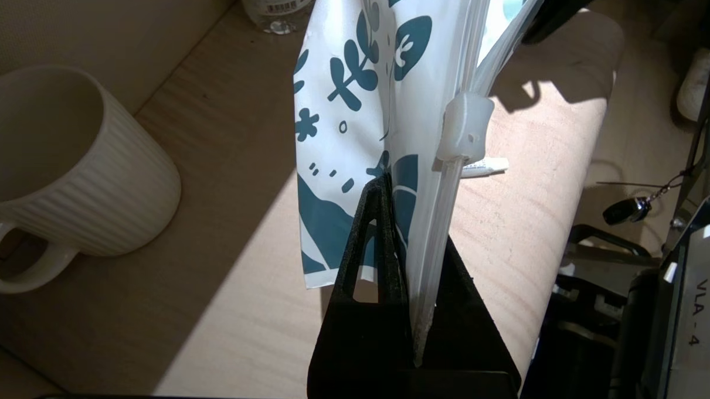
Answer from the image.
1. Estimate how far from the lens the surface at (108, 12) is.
25.6 centimeters
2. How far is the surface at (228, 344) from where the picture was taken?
24.5 centimeters
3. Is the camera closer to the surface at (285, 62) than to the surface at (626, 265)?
yes
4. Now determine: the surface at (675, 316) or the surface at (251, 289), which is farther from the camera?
the surface at (675, 316)
